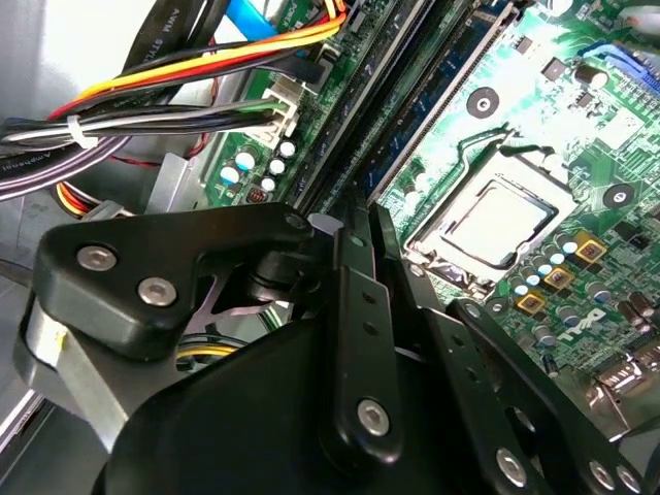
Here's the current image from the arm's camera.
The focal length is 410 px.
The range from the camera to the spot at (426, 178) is 173 millimetres.
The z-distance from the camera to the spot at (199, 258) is 84 millimetres.
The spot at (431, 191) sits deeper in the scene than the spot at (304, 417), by 113 millimetres.
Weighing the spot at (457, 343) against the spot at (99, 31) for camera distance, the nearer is the spot at (457, 343).
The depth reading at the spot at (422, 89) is 146 millimetres.
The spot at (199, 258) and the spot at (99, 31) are 140 millimetres apart.
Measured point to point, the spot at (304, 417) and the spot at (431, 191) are 133 millimetres apart.
